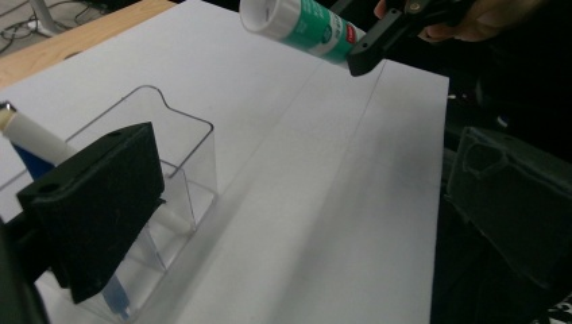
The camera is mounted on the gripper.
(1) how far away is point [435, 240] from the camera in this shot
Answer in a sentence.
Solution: Seen from the camera, point [435, 240] lies at a depth of 277 millimetres.
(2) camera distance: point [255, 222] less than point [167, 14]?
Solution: Yep
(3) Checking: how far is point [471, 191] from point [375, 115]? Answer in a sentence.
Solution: Point [471, 191] and point [375, 115] are 330 millimetres apart.
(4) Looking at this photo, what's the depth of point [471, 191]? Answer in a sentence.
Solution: Relative to the camera, point [471, 191] sits at a depth of 80 millimetres.
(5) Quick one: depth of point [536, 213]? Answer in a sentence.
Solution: The camera sees point [536, 213] at a depth of 63 millimetres.
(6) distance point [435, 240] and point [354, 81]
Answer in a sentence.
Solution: From point [435, 240] to point [354, 81] it is 261 millimetres.
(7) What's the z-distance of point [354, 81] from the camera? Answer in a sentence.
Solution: The distance from the camera to point [354, 81] comes out to 443 millimetres.
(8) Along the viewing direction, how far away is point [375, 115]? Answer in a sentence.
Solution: By my estimate, point [375, 115] is 394 millimetres from the camera.
